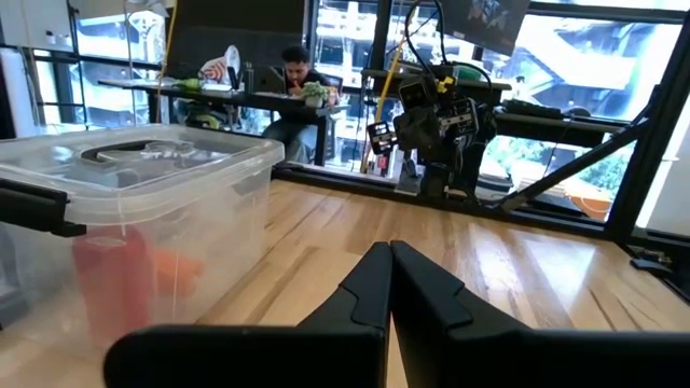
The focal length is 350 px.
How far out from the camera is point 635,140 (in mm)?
659

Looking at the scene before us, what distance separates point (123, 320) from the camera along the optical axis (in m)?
0.285

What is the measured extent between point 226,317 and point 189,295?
4.3cm

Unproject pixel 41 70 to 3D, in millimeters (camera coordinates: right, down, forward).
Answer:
(-3121, -1291, 3513)

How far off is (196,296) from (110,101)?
4.141m

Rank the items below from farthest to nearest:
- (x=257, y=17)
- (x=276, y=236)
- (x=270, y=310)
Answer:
(x=257, y=17), (x=276, y=236), (x=270, y=310)

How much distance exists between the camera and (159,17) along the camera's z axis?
3306 mm

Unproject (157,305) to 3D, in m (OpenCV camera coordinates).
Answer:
(-0.160, 0.091, 0.291)

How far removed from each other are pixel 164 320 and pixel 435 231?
438mm

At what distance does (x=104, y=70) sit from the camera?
3509 mm

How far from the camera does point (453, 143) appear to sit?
688mm

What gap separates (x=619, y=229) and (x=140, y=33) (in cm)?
405.5

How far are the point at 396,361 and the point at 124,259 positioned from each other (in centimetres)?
24.0

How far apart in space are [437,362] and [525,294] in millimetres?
447

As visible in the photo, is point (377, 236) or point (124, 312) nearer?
point (124, 312)

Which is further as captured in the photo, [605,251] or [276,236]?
[605,251]

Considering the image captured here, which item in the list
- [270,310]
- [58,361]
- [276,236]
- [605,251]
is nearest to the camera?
[58,361]

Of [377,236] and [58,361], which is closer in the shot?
[58,361]

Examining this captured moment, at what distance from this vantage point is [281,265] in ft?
1.455

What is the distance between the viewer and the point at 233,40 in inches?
126.01

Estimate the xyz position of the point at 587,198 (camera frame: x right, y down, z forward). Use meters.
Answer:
(0.551, 0.003, 0.797)

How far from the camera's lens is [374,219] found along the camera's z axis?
2.066 feet

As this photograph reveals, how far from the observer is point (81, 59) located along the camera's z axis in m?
3.493
